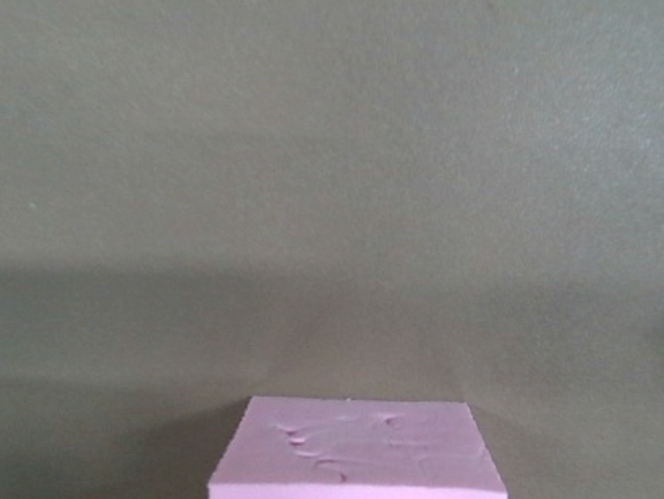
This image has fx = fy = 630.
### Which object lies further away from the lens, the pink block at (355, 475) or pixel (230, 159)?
Pixel (230, 159).

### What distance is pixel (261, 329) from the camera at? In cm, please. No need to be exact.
18 cm.

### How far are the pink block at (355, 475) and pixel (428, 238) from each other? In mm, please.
73 mm.

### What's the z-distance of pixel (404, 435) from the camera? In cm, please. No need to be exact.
15 cm.

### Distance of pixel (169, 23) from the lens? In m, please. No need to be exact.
0.18 m.

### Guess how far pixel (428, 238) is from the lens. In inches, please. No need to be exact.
7 in.

